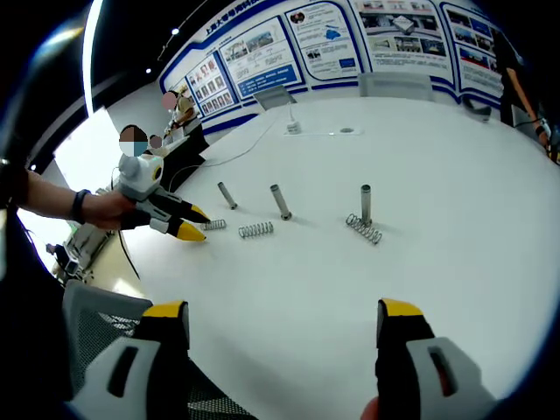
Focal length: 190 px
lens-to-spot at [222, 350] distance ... 15.7cm
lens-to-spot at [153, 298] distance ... 23.6cm
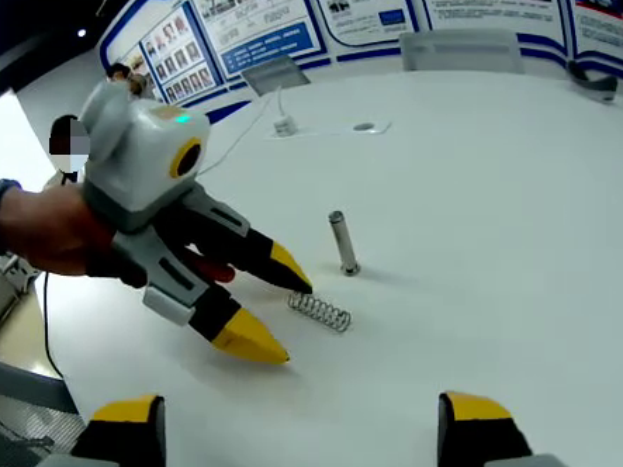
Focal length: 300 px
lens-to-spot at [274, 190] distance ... 41.3cm
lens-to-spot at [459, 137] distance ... 39.8cm
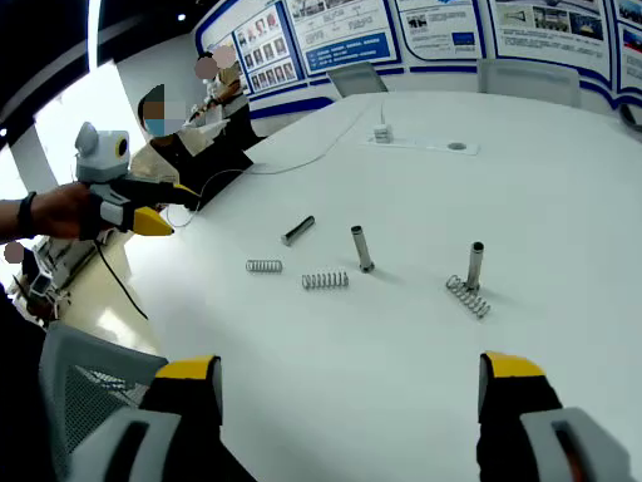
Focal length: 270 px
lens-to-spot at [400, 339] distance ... 21.7cm
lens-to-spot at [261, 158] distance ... 74.0cm
